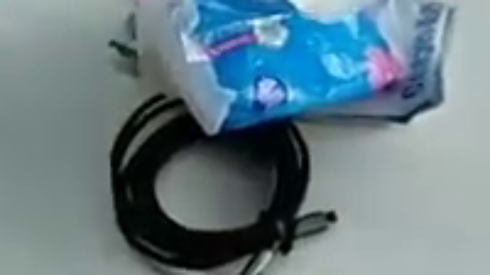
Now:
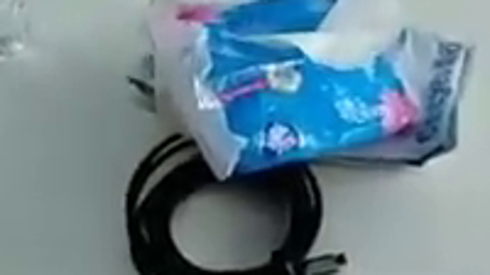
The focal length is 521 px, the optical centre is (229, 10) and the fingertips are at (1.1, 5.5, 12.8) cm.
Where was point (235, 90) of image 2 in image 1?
[221, 44]
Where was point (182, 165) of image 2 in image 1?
[166, 126]
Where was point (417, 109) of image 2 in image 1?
[402, 66]
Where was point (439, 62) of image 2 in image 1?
[422, 21]
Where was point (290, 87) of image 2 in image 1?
[276, 42]
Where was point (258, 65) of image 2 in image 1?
[244, 19]
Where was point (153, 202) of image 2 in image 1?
[137, 164]
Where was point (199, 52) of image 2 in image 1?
[186, 5]
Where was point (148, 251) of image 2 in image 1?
[133, 213]
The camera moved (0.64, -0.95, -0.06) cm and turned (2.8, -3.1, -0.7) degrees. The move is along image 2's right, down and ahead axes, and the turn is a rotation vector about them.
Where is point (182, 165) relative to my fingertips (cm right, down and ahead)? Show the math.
In image 1: (166, 126)
Lens distortion: too large to triangulate
Depth ≈ 30.1 cm
Right of the camera ≈ -2.8 cm
Down from the camera ≈ 9.3 cm
From the fingertips = (right, down, depth) - fingertips = (-2.8, 9.3, 30.1) - (1.1, 5.5, 12.8) = (-3.9, 3.8, 17.3) cm
Is that point where the fingertips would close? no
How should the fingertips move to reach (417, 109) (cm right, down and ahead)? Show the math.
In image 1: (402, 66)
Lens distortion: too large to triangulate
Depth ≈ 29.0 cm
Right of the camera ≈ 11.1 cm
Down from the camera ≈ 5.8 cm
From the fingertips = (right, down, depth) - fingertips = (11.1, 5.8, 29.0) - (1.1, 5.5, 12.8) = (10.0, 0.3, 16.2) cm
Is that point where the fingertips would close? no
